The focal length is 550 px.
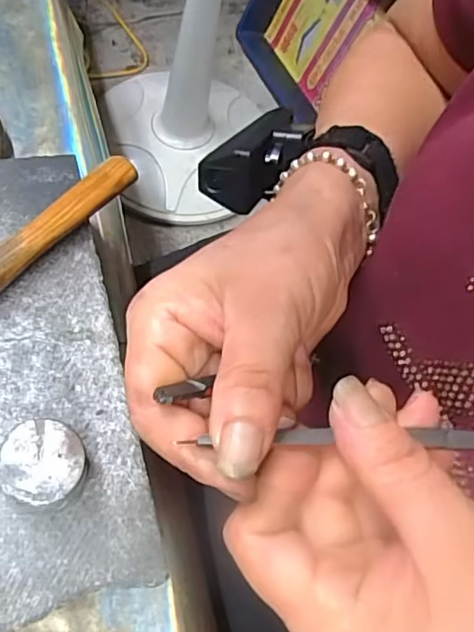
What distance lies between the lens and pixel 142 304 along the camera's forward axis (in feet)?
0.654

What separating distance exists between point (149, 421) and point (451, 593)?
9.9 centimetres

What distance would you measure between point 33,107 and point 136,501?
0.296m

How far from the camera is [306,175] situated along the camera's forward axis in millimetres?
250

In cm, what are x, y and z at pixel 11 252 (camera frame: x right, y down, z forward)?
(-10.9, -3.0, 25.1)

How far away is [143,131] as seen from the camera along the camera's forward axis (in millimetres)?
1011

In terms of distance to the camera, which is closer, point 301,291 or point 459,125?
point 301,291

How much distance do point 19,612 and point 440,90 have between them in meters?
0.316

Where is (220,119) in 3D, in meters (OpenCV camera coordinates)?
(-0.043, -0.392, 1.128)

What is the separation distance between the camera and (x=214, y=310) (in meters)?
0.198

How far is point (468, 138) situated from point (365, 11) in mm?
969

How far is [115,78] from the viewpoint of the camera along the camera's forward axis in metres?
1.163

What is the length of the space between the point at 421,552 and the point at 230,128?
41.32 inches

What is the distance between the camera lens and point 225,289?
197mm

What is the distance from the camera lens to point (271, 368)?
179mm

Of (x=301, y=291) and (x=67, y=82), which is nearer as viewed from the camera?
(x=301, y=291)

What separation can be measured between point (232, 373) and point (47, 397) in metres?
0.105

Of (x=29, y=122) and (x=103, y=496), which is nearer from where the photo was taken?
(x=103, y=496)

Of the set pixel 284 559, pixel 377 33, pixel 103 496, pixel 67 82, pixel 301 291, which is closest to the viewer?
pixel 284 559

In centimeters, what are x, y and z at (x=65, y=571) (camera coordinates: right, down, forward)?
(-6.9, 10.2, 20.8)

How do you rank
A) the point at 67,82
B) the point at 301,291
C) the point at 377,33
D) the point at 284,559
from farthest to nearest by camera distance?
the point at 67,82 → the point at 377,33 → the point at 301,291 → the point at 284,559

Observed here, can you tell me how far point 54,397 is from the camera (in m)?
0.239

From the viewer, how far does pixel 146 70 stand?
1.178 meters
